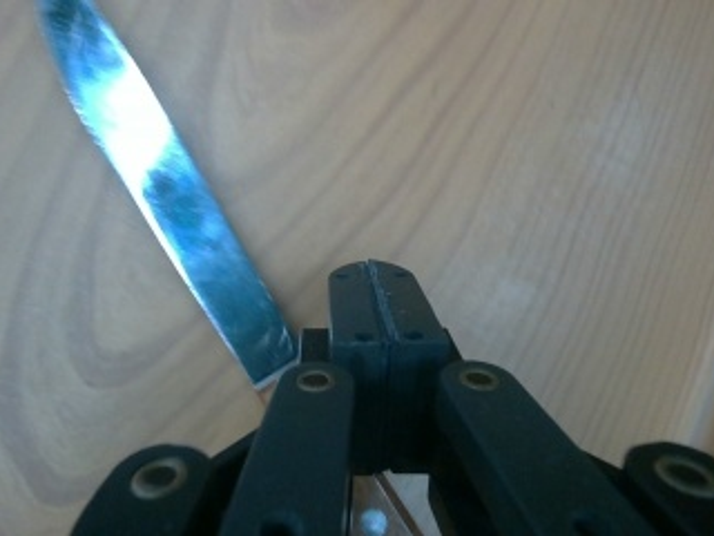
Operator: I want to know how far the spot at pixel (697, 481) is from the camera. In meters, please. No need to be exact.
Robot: 0.06 m.
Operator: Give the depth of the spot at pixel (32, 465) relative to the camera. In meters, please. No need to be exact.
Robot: 0.10 m.
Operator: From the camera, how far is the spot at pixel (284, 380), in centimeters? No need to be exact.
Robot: 7 cm.
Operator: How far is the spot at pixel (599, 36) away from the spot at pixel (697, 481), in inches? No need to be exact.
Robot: 5 in.
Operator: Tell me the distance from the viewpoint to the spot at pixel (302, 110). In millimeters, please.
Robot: 115 mm.
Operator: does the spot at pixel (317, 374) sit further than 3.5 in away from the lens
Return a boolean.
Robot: False
